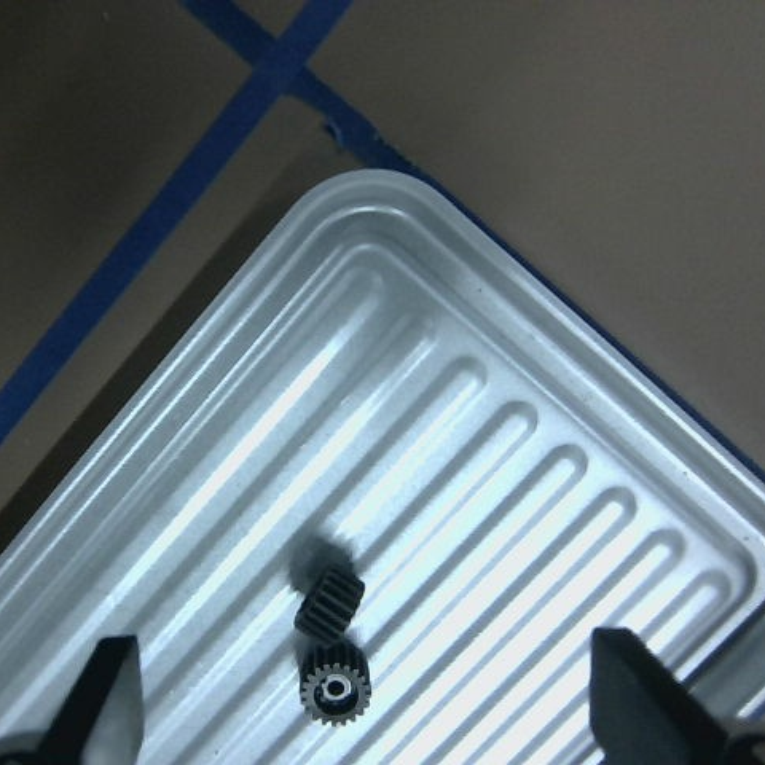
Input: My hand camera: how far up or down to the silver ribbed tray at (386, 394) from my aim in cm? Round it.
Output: up by 5
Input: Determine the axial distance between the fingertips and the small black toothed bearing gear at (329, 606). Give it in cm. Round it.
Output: 5
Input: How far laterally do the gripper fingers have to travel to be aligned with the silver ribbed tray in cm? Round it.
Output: right by 1
